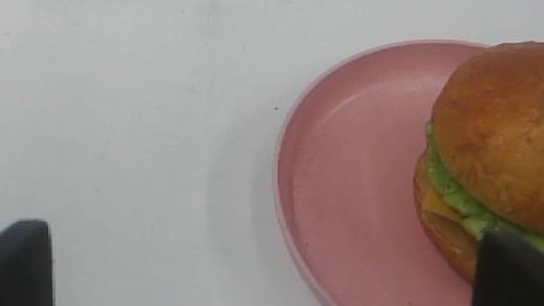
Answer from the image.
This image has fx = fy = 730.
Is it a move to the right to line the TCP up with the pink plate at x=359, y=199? yes
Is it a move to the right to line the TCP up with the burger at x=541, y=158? yes
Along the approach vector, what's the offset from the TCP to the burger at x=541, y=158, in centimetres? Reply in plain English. Looking down the gripper's axis, the fingertips are behind the burger at x=541, y=158 by 19 cm.
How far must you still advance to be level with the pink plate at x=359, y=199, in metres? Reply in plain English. Along the gripper's pointing direction, the pink plate at x=359, y=199 lies ahead of the fingertips by 0.25 m.
